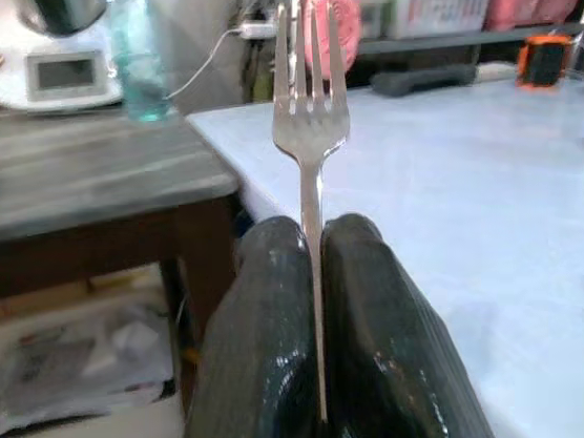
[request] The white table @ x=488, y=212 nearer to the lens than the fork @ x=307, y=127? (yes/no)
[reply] No.
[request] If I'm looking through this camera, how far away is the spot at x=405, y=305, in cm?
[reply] Approximately 7 centimetres.
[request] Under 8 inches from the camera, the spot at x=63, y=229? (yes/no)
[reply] No.
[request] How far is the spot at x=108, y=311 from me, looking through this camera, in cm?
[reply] Approximately 89 centimetres.
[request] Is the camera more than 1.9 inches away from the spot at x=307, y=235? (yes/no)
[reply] Yes.
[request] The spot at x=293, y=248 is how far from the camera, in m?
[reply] Approximately 0.08 metres.
